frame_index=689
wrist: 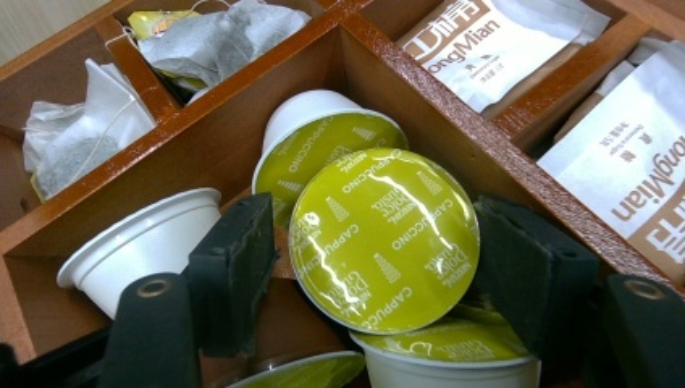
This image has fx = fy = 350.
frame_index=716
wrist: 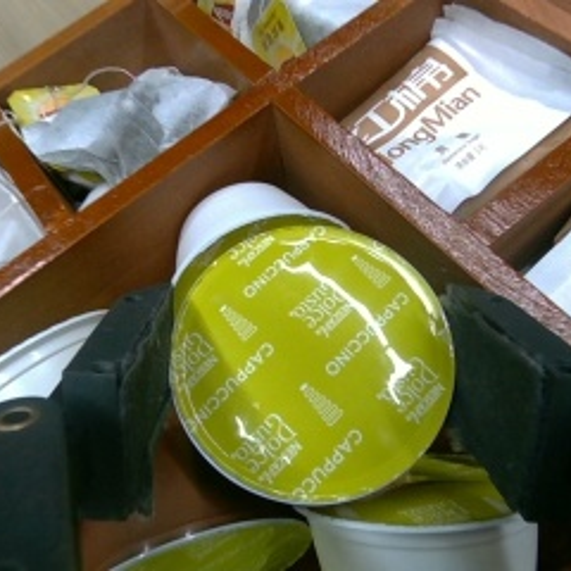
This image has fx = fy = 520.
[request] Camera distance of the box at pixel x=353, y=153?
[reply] 119 millimetres
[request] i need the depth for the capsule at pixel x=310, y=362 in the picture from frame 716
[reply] 84 millimetres
